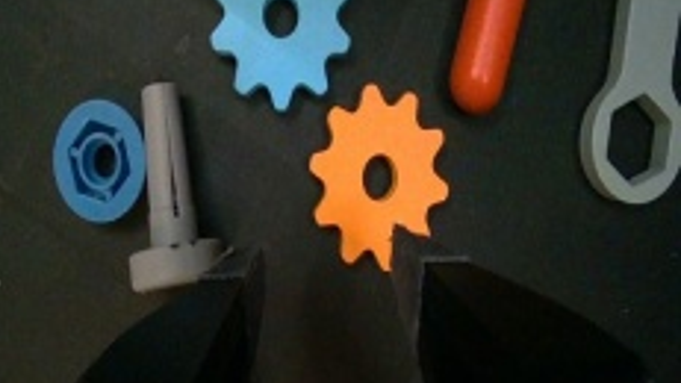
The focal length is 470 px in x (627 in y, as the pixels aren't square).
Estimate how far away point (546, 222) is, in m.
0.19
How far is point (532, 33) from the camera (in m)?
0.19
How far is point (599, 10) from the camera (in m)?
0.19
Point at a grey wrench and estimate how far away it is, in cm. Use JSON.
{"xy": [647, 33], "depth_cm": 17.8}
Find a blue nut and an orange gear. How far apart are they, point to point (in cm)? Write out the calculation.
Blue nut: pixel (98, 157), depth ≈ 17.9 cm
Orange gear: pixel (378, 128), depth ≈ 17.9 cm
Difference in the image plane ≈ 10.9 cm
Depth difference = 17.9 − 17.9 = 0.0 cm
Straight-line distance = √(difference in the image plane² + depth difference²) = √(10.9² + 0.0²) = 10.9 cm
